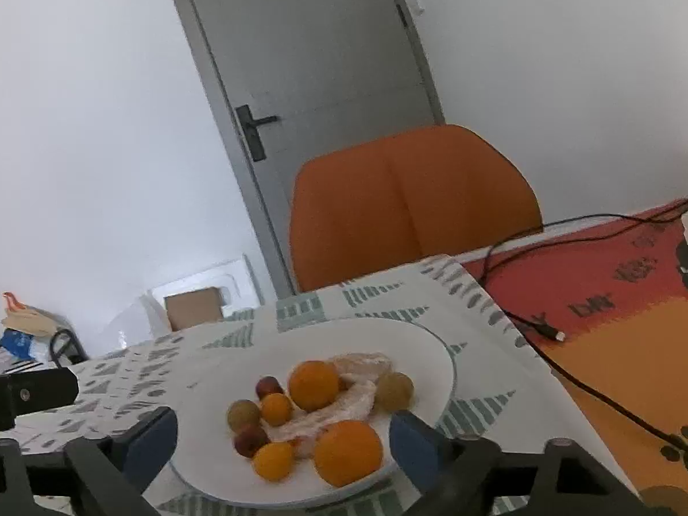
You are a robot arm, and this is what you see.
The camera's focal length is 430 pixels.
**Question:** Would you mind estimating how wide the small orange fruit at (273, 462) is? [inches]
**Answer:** Approximately 1.1 in.

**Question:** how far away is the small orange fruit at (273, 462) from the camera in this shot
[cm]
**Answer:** Approximately 26.3 cm.

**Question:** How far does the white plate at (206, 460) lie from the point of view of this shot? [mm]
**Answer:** Approximately 285 mm.

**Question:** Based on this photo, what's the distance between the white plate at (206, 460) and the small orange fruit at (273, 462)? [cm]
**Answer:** Approximately 5.3 cm.

